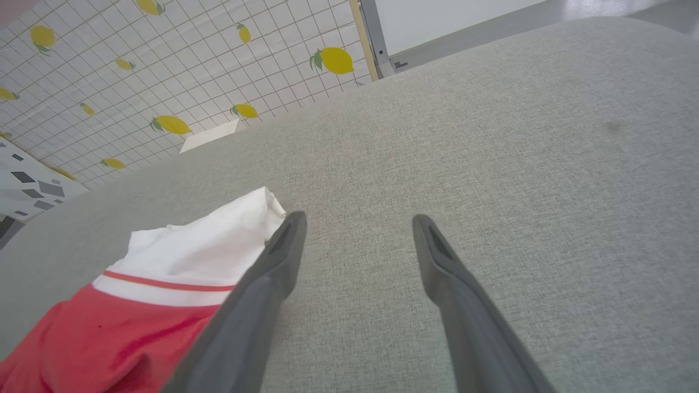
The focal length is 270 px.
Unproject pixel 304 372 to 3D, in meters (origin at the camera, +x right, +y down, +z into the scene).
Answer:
(-0.027, 0.105, 0.156)

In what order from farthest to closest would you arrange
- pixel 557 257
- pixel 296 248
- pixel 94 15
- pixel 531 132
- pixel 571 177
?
pixel 94 15, pixel 531 132, pixel 571 177, pixel 557 257, pixel 296 248

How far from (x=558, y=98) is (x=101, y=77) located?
1.07m

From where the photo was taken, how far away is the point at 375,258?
0.602ft

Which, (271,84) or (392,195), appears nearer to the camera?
(392,195)

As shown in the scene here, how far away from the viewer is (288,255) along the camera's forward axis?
3.39 inches

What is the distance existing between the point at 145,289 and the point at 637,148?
1.117 feet

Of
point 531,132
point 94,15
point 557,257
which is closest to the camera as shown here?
point 557,257

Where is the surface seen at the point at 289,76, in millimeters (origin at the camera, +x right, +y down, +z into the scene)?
(-182, -353, 802)

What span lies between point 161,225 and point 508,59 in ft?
1.35

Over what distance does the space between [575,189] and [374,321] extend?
156 mm

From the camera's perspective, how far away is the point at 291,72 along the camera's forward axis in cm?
79.5

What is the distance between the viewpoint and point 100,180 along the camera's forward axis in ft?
3.42

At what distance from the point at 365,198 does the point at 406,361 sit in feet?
0.38

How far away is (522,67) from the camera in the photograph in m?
0.27

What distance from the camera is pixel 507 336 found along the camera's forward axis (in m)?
0.06

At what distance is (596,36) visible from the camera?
27.1 centimetres

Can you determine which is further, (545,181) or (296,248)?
(545,181)

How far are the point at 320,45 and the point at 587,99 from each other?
2.241 ft

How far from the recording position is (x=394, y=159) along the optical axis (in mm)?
236

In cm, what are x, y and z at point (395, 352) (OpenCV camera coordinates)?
(2.5, 8.8, 14.9)

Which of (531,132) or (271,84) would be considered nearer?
(531,132)

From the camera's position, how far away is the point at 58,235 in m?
0.36
